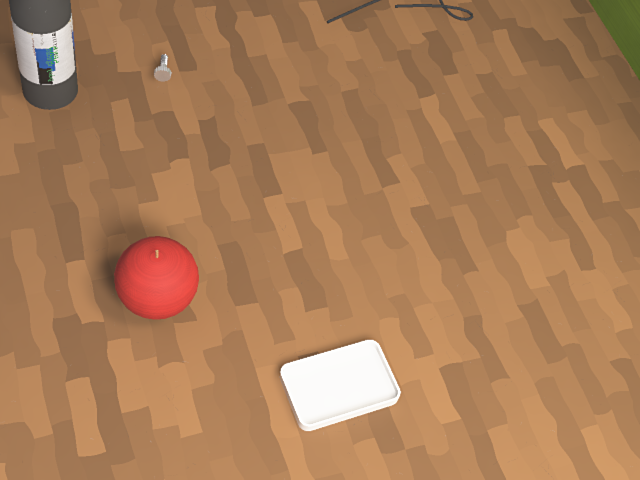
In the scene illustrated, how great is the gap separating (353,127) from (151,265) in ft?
1.08

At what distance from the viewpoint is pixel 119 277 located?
975 mm

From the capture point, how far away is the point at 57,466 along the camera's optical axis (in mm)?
923

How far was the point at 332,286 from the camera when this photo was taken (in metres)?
1.06

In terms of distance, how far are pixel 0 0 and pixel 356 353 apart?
1.972 feet

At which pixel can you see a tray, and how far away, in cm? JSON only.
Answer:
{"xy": [339, 385], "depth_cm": 100.0}

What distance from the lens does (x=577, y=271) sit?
1116 millimetres

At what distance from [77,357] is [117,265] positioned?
0.309ft

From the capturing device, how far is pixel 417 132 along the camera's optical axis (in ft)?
3.92

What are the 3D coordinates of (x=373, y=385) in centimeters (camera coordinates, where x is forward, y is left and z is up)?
(100.5, -5.1, -14.0)

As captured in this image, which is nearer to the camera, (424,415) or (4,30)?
(424,415)

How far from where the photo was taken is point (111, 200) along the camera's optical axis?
108.8 centimetres

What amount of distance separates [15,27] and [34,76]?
0.204 ft

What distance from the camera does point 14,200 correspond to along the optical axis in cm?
107.2

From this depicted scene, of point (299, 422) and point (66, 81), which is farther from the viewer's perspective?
point (66, 81)

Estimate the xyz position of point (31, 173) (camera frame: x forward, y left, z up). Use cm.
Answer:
(109.3, 30.1, 6.9)

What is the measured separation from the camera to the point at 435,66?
1258 millimetres
